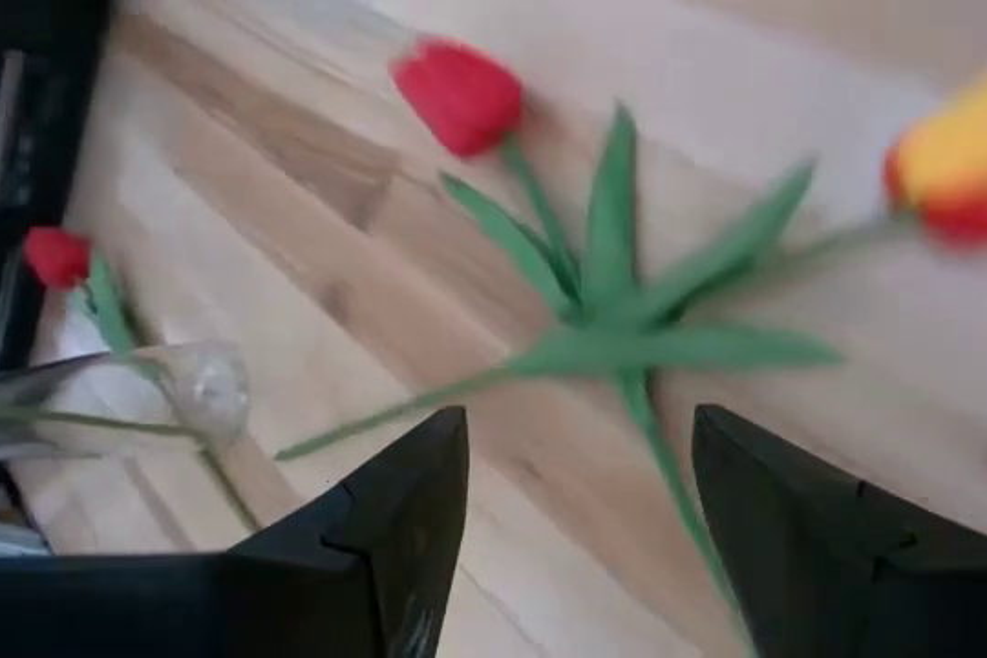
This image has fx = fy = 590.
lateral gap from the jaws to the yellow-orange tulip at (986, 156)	8.9 centimetres right.
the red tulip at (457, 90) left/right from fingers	3.5 centimetres left.
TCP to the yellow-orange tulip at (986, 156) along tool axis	3.6 centimetres.
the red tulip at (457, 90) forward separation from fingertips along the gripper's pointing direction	11.8 centimetres.
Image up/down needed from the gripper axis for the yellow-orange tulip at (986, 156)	Up.
